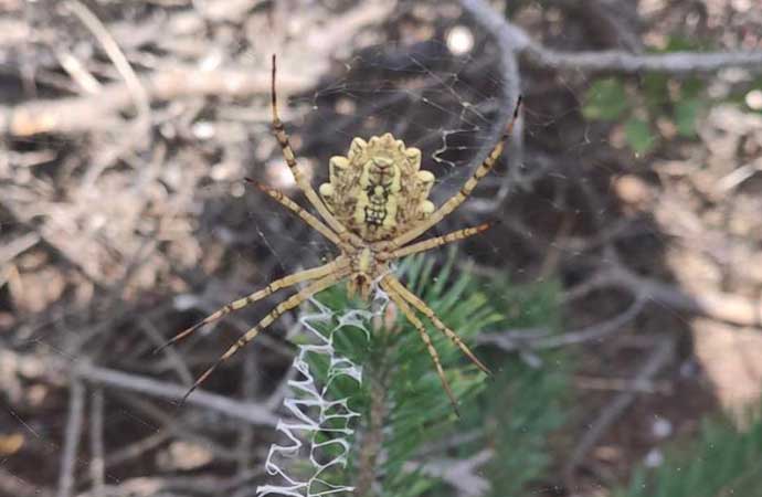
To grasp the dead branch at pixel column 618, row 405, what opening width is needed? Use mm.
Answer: approx. 4 mm
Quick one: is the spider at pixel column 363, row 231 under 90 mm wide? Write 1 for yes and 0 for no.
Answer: 1
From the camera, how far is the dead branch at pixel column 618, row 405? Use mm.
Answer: approx. 329 mm
